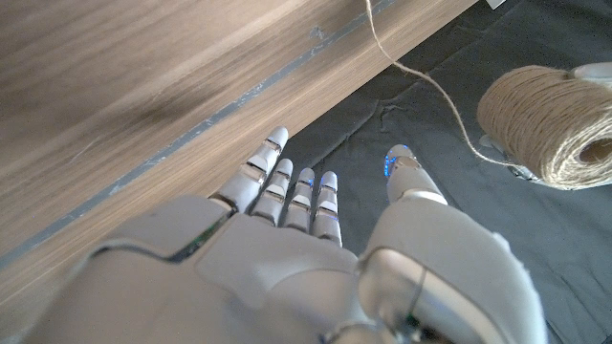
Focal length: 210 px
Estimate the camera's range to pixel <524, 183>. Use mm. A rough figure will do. 538 mm
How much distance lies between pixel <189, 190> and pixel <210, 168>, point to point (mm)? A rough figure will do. 62 mm
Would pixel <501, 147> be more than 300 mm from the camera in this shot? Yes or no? No
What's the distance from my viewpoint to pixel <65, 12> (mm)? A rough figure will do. 94 mm
